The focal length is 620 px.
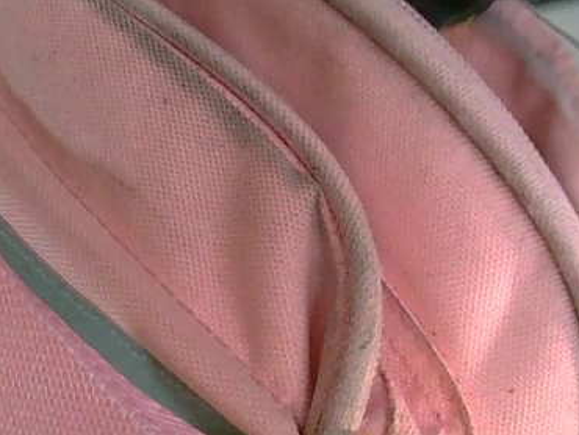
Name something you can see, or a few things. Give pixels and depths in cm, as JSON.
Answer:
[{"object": "student bag", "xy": [111, 186], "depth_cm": 10.4}]

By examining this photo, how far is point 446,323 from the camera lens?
0.335ft

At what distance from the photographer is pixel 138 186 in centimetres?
10.2

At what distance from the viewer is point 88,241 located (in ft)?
0.339

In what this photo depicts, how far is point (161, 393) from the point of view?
9.7 centimetres

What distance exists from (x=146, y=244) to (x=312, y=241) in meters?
0.028

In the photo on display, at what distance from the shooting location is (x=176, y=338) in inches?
3.70

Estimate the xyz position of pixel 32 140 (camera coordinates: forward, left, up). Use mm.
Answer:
(111, 46, 14)

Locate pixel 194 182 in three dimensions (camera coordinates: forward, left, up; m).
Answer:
(0.098, 0.015, 0.005)

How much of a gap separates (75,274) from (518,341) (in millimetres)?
74

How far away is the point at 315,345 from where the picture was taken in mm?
91

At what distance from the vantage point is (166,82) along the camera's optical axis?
0.100 metres

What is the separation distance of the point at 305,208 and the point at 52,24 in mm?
57

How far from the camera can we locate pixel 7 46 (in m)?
0.114

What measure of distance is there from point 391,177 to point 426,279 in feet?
0.058
